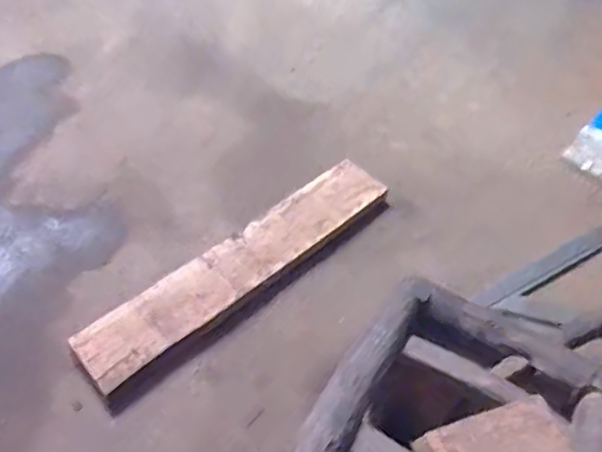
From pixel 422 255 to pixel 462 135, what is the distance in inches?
16.27

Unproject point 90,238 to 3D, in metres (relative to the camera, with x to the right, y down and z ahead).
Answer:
(-0.429, 0.026, 1.174)

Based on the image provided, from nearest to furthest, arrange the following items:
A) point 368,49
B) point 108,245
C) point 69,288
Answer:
point 69,288, point 108,245, point 368,49

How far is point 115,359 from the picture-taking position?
904mm

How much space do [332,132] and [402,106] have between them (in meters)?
0.178

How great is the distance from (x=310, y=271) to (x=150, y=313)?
0.977ft

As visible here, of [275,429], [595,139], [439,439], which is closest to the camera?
[439,439]

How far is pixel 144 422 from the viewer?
0.885 metres

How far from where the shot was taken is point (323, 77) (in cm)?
143.4

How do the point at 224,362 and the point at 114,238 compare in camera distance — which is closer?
the point at 224,362

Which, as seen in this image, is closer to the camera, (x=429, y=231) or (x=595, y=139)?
(x=429, y=231)

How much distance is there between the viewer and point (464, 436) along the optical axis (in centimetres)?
47.8

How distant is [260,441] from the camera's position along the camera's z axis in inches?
34.22

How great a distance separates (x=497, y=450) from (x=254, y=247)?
661 mm

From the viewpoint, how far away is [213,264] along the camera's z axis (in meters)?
1.025

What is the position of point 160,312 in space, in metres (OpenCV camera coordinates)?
(-0.233, 0.143, 0.958)

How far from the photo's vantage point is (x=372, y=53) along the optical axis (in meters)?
1.509

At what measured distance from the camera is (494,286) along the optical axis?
3.642ft

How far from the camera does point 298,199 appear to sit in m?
1.159

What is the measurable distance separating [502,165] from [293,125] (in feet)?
1.618

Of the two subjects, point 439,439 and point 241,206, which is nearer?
point 439,439

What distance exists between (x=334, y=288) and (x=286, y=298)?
95 mm

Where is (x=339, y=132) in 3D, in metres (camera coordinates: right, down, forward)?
(0.092, -0.222, 1.377)
